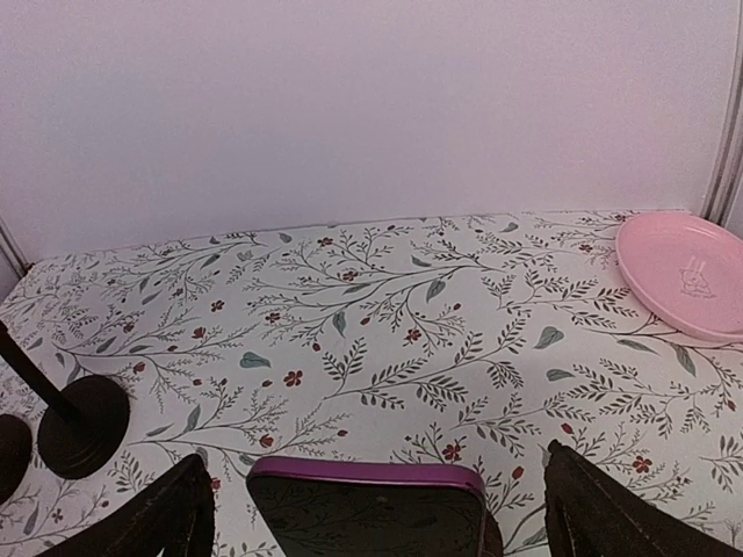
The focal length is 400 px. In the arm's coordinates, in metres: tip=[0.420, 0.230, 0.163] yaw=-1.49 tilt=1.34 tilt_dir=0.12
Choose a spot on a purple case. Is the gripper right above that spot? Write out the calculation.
Purple case: pixel (323, 507)
Going straight down, the gripper lands at: (378, 479)
Gap right in the image ≈ -0.018 m
Gap up in the image ≈ -0.003 m
Image right, in the arm's axes = (cos(yaw), sin(yaw)) = (cos(-1.49), sin(-1.49)) = (0.081, -0.997)
Image up, in the arm's axes = (-sin(yaw), cos(yaw)) = (0.997, 0.081)
Move = gap right × image right + gap up × image up = -0.018 × (0.081, -0.997) + (-0.003) × (0.997, 0.081) = (-0.004, 0.018) m
Target = tip + move = (0.420, 0.230) + (-0.004, 0.018) = (0.416, 0.248) m
Length of the move = √((-0.004)² + 0.018²) = 0.018 m
Lined up (within 0.02 m)? 0.018 < 0.02, so yes
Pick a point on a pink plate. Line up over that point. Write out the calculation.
Pink plate: pixel (679, 261)
Going straight down, the gripper lands at: (378, 479)
Gap right in the image ≈ 0.314 m
Gap up in the image ≈ 0.234 m
Image right, in the arm's axes = (cos(yaw), sin(yaw)) = (cos(-1.49), sin(-1.49)) = (0.081, -0.997)
Image up, in the arm's axes = (-sin(yaw), cos(yaw)) = (0.997, 0.081)
Move = gap right × image right + gap up × image up = 0.314 × (0.081, -0.997) + 0.234 × (0.997, 0.081) = (0.259, -0.294) m
Target = tip + move = (0.420, 0.230) + (0.259, -0.294) = (0.679, -0.064) m
Length of the move = √(0.259² + (-0.294)²) = 0.392 m
Lined up to begin with (within 0.02 m)? 0.392 ≥ 0.02, so no
